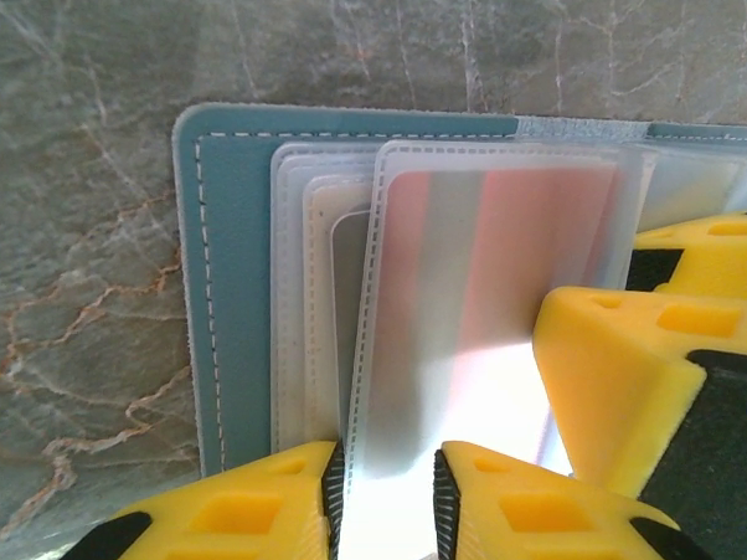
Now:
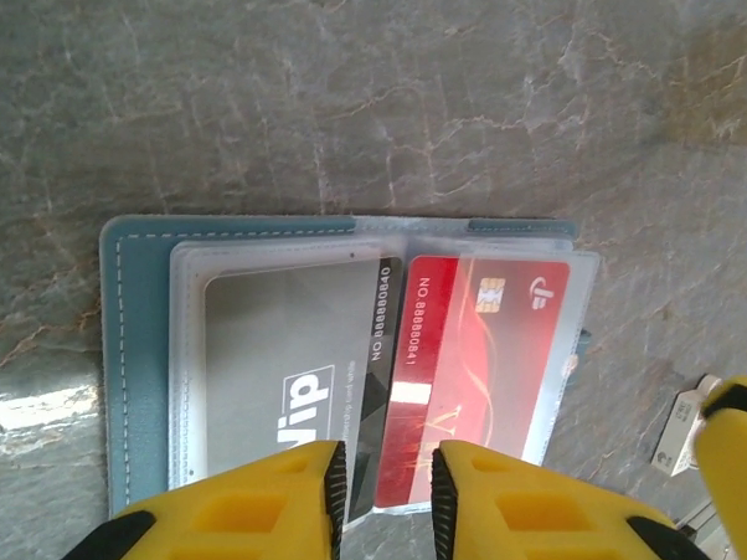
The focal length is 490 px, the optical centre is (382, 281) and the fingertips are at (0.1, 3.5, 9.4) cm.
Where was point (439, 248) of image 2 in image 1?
[636, 158]
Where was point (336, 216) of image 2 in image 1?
[492, 115]
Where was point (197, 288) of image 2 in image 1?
[323, 229]
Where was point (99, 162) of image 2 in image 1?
[167, 41]
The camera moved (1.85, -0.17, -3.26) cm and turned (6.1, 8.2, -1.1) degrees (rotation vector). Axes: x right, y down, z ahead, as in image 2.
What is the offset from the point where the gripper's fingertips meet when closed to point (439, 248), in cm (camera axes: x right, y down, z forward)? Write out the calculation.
Match in image 1: (636, 158)
Lens distortion: small
Without the rotation = (636, 158) rotated by (-6.1, -8.2, 1.1) degrees = (550, 222)
Disparity in x = 550 − 439 = 111 px
Pixels from centre = 550 − 382 = 168 px
Depth = (focal length × move right − pixels from centre × move ahead) ÷ disparity = (490 × 1.85 − 168 × (-3.26)) ÷ 111 = (906.5 − (-547.68)) ÷ 111 = 1454.18 ÷ 111 = 13.1 cm
Right of the camera = (x − centre x) × depth ÷ focal length = (439 − 382) × 13.1 ÷ 490 = 1.5 cm
Down from the camera = (y − centre y) × depth ÷ focal length = (248 − 281) × 13.1 ÷ 490 = -0.9 cm
Offset = (right, down, depth) − fingertips = (1.5, -0.9, 13.1) − (0.1, 3.5, 9.4) = (1.4, -4.4, 3.7) cm
Is that point where the fingertips would close? no
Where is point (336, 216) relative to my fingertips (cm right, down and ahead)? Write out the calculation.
Match in image 1: (492, 115)
Lens distortion: small
Without the rotation = (492, 115) rotated by (-6.1, -8.2, 1.1) degrees = (421, 176)
Disparity in x = 421 − 336 = 85 px
Pixels from centre = 421 − 382 = 39 px
Depth = (focal length × move right − pixels from centre × move ahead) ÷ disparity = (490 × 1.85 − 39 × (-3.26)) ÷ 85 = (906.5 − (-127.14)) ÷ 85 = 1033.64 ÷ 85 = 12.2 cm
Right of the camera = (x − centre x) × depth ÷ focal length = (336 − 382) × 12.2 ÷ 490 = -1.1 cm
Down from the camera = (y − centre y) × depth ÷ focal length = (216 − 281) × 12.2 ÷ 490 = -1.6 cm
Offset = (right, down, depth) − fingertips = (-1.1, -1.6, 12.2) − (0.1, 3.5, 9.4) = (-1.2, -5.1, 2.8) cm
Is that point where the fingertips would close? no
